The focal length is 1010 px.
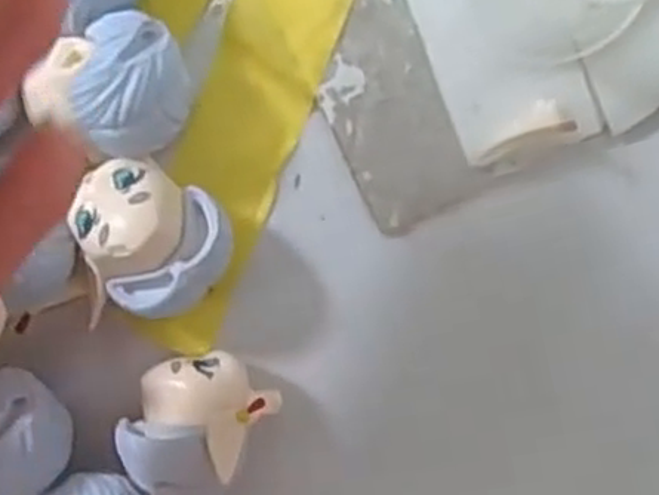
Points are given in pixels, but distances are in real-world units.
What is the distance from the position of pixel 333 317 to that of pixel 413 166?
31 millimetres

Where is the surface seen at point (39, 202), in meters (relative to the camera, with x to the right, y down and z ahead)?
(-0.037, -0.006, 0.125)

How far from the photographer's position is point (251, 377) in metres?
0.183

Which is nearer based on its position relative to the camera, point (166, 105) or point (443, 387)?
point (166, 105)

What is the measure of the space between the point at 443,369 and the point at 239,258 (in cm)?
4.5

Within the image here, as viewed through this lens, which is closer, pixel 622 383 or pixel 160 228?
pixel 160 228

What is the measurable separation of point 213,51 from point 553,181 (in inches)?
2.58

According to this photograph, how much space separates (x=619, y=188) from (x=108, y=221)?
0.092 metres

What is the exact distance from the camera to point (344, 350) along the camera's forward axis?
19.0cm

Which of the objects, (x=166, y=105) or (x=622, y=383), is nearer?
(x=166, y=105)

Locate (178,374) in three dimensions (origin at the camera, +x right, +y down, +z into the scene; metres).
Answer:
(-0.026, 0.022, 0.172)

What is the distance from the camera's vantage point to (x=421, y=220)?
0.617 feet

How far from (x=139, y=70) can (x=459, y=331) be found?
0.256 feet

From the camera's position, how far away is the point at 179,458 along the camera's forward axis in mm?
165

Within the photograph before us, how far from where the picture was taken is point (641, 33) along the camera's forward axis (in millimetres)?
183

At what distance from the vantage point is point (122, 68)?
159mm

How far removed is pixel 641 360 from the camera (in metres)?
0.197

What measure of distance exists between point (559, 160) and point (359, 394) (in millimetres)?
56

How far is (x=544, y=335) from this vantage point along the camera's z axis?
19.6 centimetres

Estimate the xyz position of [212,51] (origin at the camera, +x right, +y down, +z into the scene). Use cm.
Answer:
(-2.1, -3.5, 18.2)

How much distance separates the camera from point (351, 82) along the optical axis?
18.2 cm
